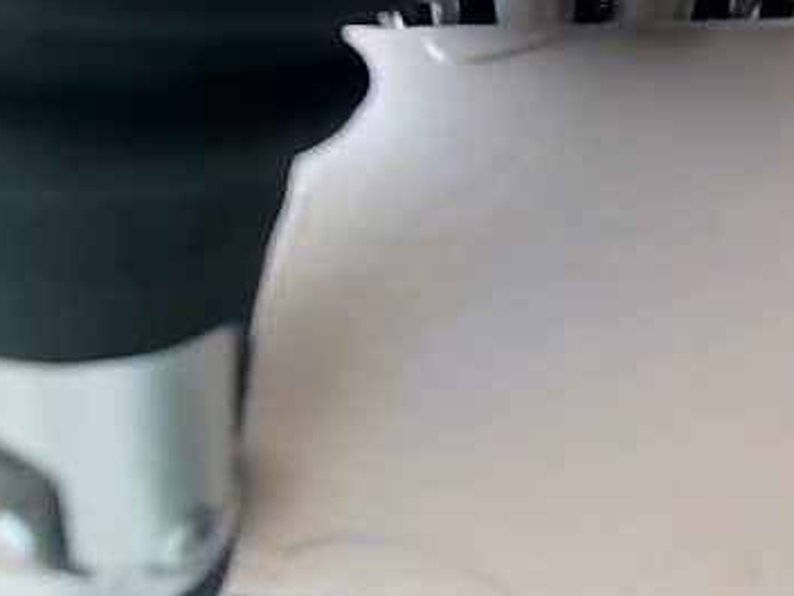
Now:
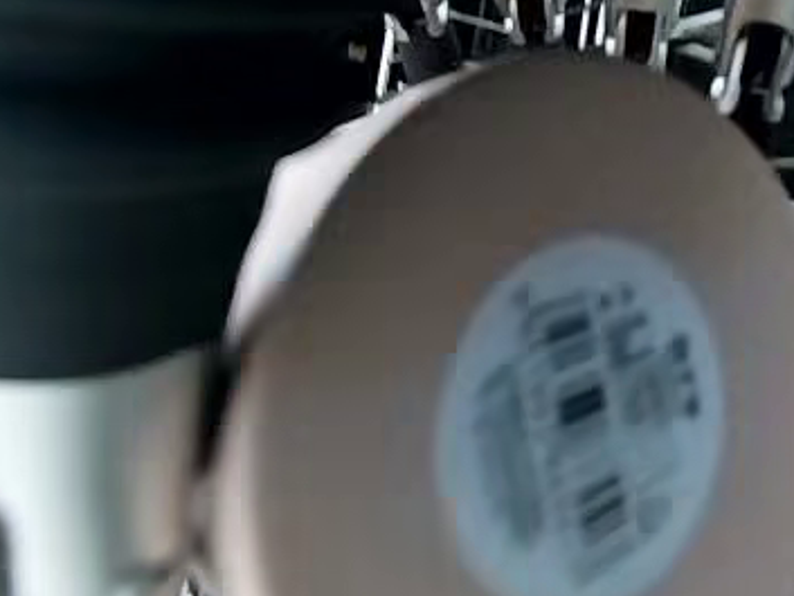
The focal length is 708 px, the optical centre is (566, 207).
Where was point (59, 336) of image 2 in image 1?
on the gripper
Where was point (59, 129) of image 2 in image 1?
on the gripper
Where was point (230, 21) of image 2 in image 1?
on the gripper
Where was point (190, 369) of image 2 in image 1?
on the gripper
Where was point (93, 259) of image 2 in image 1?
on the gripper
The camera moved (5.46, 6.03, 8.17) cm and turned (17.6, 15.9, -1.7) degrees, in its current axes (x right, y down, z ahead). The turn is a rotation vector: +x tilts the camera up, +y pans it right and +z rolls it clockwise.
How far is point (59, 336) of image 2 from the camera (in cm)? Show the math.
In image 1: it moves with the camera, so can't triangulate
Depth by eye ≈ 5.7 cm
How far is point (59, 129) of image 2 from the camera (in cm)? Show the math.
In image 1: it moves with the camera, so can't triangulate
Depth by eye ≈ 5.0 cm
